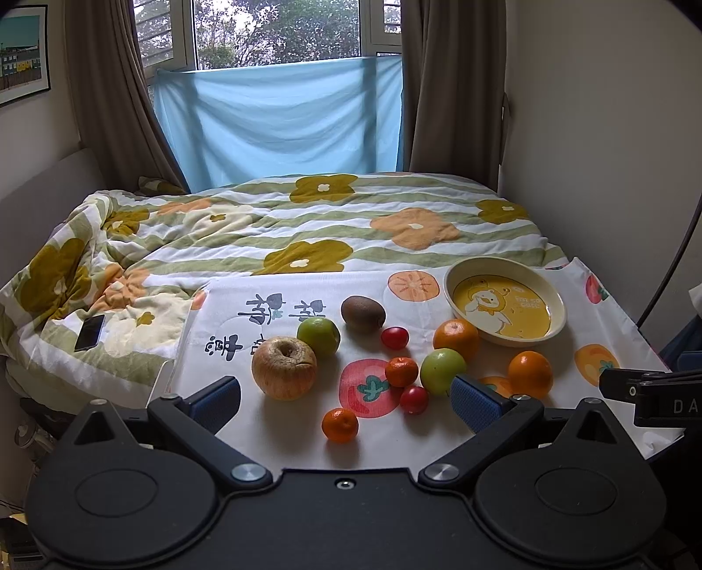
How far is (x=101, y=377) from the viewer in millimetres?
594

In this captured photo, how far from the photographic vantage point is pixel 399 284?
515mm

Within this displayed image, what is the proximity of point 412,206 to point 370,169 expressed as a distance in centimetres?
65.0

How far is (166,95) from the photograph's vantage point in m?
1.255

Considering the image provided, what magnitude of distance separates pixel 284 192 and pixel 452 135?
2.862 ft

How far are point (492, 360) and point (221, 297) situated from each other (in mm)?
411

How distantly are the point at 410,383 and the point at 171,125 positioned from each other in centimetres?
175.8

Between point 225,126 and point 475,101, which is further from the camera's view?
point 225,126

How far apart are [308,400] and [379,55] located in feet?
5.439

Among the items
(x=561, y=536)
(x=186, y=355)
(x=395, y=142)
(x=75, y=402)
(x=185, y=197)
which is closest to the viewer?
(x=561, y=536)

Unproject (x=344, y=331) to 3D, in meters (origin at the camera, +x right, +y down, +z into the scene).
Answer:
(-0.001, 0.036, 0.439)

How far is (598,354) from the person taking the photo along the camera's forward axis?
0.378m

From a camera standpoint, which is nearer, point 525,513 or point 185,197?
point 525,513

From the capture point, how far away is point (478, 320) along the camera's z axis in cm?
43.7

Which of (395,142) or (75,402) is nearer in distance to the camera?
(75,402)

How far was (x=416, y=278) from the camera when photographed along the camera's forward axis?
525 mm

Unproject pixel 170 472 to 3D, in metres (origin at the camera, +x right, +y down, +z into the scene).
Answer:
(-0.037, 0.036, 0.055)

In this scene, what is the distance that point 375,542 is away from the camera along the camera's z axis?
0.044 metres

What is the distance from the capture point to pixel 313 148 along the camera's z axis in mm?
1564

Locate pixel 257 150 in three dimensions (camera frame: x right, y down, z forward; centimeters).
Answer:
(-46.0, -80.1, 153.0)

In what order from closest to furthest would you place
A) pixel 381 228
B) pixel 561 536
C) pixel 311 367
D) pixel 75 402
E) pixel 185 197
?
1. pixel 561 536
2. pixel 311 367
3. pixel 75 402
4. pixel 381 228
5. pixel 185 197

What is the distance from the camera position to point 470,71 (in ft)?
3.904

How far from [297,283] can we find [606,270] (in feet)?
3.335
